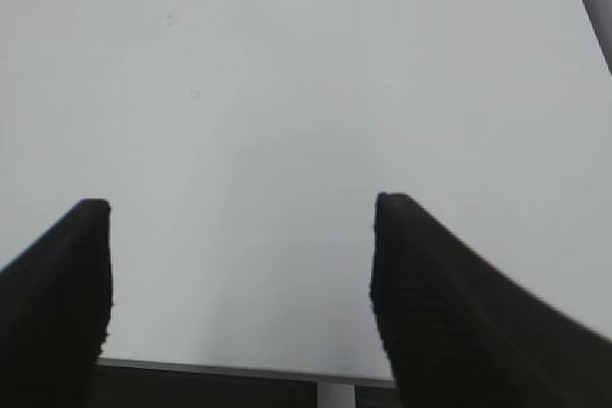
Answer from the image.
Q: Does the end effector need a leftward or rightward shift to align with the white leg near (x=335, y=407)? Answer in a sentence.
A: In the photo, the white leg near (x=335, y=407) is found to the right of the gripper.
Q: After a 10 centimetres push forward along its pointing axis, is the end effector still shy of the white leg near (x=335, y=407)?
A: Yes.
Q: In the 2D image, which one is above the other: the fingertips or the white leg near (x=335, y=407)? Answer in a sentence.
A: The fingertips appear above the white leg near (x=335, y=407) in the 2D image.
